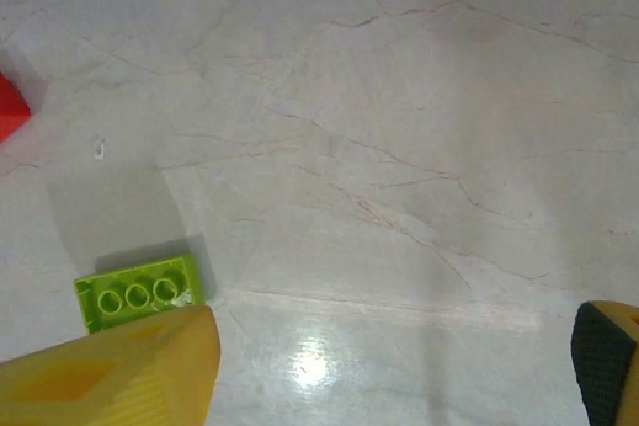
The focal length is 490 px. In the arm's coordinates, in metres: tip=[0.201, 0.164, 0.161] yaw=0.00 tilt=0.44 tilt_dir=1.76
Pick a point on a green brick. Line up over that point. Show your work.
Green brick: at (138, 292)
Going straight down, the gripper lands at: (421, 210)
Offset right in the picture ≈ -0.148 m
Offset up in the picture ≈ -0.043 m
Picture right, in the arm's axes = (cos(yaw), sin(yaw)) = (cos(0.00), sin(0.00)) = (1.000, 0.000)
Picture up, in the arm's axes = (-sin(yaw), cos(yaw)) = (0.000, 1.000)
Move = offset right × picture right + offset up × picture up = -0.148 × (1.000, 0.000) + (-0.043) × (0.000, 1.000) = (-0.148, -0.043) m
Goal = tip + move = (0.201, 0.164) + (-0.148, -0.043) = (0.053, 0.121) m
Length of the move = √((-0.148)² + (-0.043)²) = 0.154 m
Lined up before moving (within 0.02 m)? 0.154 ≥ 0.02, so no
